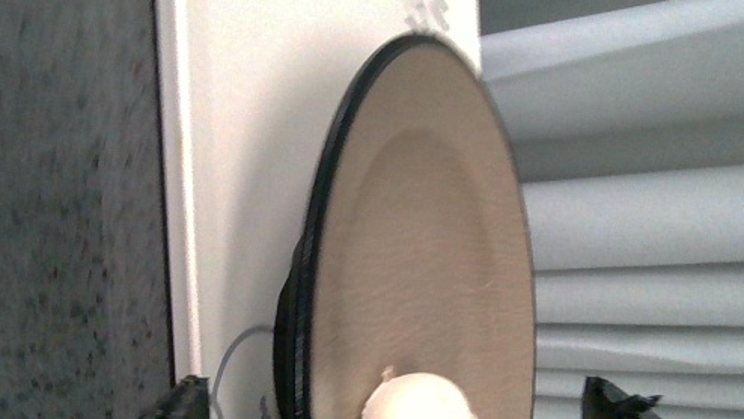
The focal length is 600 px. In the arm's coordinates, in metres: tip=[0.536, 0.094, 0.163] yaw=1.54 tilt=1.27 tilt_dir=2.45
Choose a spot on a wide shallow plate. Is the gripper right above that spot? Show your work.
Wide shallow plate: pixel (408, 279)
Spot straight below the gripper: (49, 408)
Offset right in the picture ≈ 0.127 m
Offset up in the picture ≈ 0.061 m
Picture right, in the arm's axes = (cos(yaw), sin(yaw)) = (cos(1.54), sin(1.54)) = (0.031, 1.000)
Picture up, in the arm's axes = (-sin(yaw), cos(yaw)) = (-1.000, 0.031)
Move = offset right · picture right + offset up · picture up = 0.127 · (0.031, 1.000) + 0.061 · (-1.000, 0.031) = (-0.057, 0.129) m
New position = tip + move = (0.536, 0.094) + (-0.057, 0.129) = (0.479, 0.223) m
Length of the move = √((-0.057)² + 0.129²) = 0.141 m
Lined up (within 0.02 m)? 0.141 ≥ 0.02, so no
